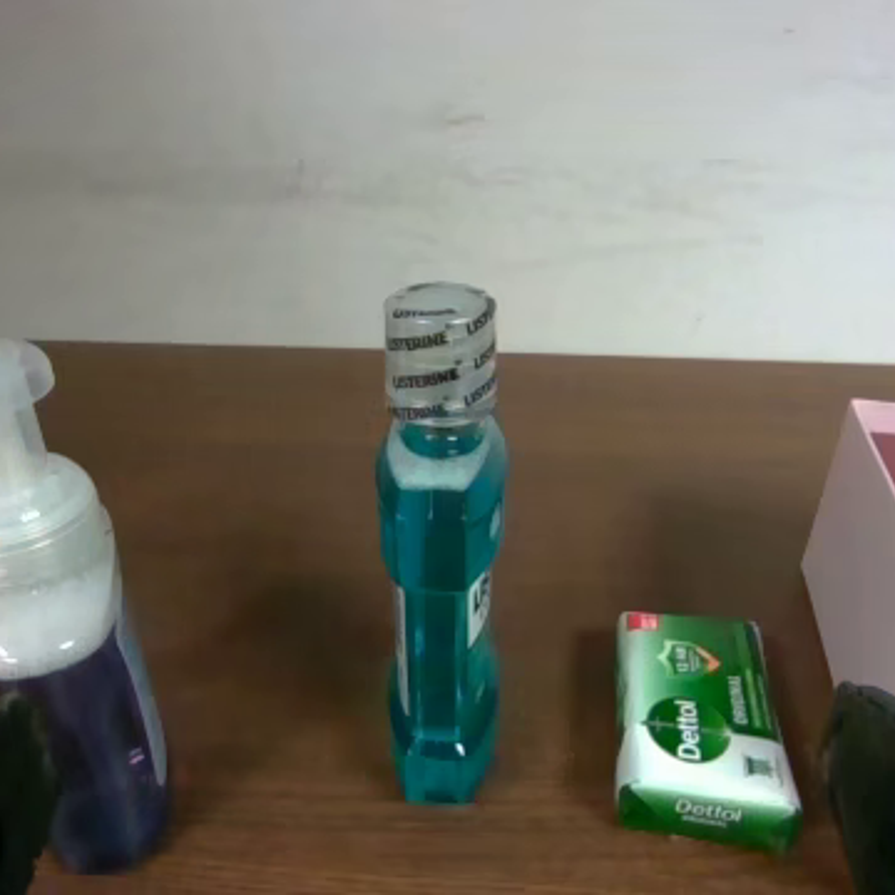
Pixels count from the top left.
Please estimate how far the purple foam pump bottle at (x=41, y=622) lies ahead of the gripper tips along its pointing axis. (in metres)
0.100
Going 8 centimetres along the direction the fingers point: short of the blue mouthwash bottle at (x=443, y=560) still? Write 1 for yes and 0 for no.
1
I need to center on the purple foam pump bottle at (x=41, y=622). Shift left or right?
left
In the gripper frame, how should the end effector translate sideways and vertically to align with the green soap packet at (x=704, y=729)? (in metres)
right 0.089, then down 0.138
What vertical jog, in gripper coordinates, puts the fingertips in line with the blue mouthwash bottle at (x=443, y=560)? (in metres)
down 0.057
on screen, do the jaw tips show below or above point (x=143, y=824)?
above
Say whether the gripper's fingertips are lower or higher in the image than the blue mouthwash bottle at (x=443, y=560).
lower
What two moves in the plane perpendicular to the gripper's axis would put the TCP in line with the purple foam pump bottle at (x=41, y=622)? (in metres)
left 0.107, then down 0.063
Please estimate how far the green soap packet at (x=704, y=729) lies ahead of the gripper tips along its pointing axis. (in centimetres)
13.8
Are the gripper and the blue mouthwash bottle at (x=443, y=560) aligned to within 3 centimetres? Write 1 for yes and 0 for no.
0
